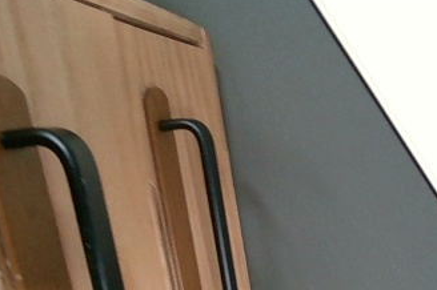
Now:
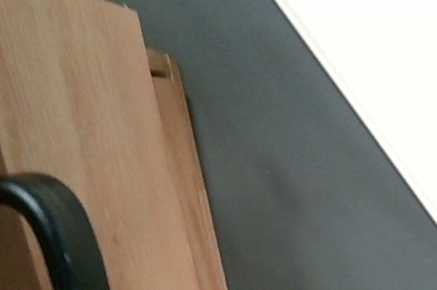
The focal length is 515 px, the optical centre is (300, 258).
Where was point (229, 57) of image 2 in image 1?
[259, 32]
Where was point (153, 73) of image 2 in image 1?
[193, 41]
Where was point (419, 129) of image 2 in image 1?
[421, 104]
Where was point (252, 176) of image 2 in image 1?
[272, 138]
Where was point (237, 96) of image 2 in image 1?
[264, 66]
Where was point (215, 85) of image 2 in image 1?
[244, 56]
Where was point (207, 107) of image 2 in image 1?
[235, 74]
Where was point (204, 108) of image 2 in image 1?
[232, 75]
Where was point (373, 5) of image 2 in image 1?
out of view
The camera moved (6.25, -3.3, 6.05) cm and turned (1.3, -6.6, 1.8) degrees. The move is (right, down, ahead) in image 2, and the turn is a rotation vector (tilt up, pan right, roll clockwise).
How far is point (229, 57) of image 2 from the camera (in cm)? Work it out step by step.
Same point in image 1: (259, 32)
Lens distortion: small
With the camera's turn undone = (259, 32) rotated by (-1.3, 6.6, -1.8) degrees = (312, 47)
Shift in x = 312 - 229 = 83 px
Pixels from centre = 312 - 300 = 12 px
Depth = (focal length * move right - pixels from centre * move ahead) / shift = (515 * 6.25 - 12 * 6.05) / 83 = (3218.75 - 72.6) / 83 = 3146.15 / 83 = 37.9 cm
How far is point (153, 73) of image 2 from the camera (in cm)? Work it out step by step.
Same point in image 1: (193, 41)
Lens distortion: small
With the camera's turn undone = (193, 41) rotated by (-1.3, 6.6, -1.8) degrees = (248, 61)
Shift in x = 248 - 153 = 95 px
Pixels from centre = 248 - 300 = -52 px
Depth = (focal length * move right - pixels from centre * move ahead) / shift = (515 * 6.25 - (-52) * 6.05) / 95 = (3218.75 - (-314.6)) / 95 = 3533.35 / 95 = 37.2 cm
